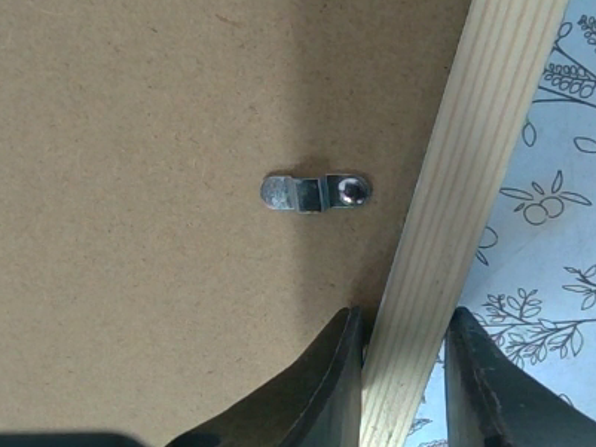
### Is point [510, 135] farther from the camera than point [287, 380]?
Yep.

### In this picture, how far from the camera is point [314, 245]? Roughly is fine.
147 millimeters.

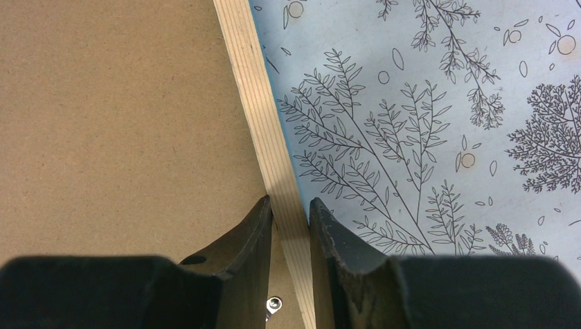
### In this picture, how far from the camera is point [275, 152]? Roughly is fine.
143 millimeters.

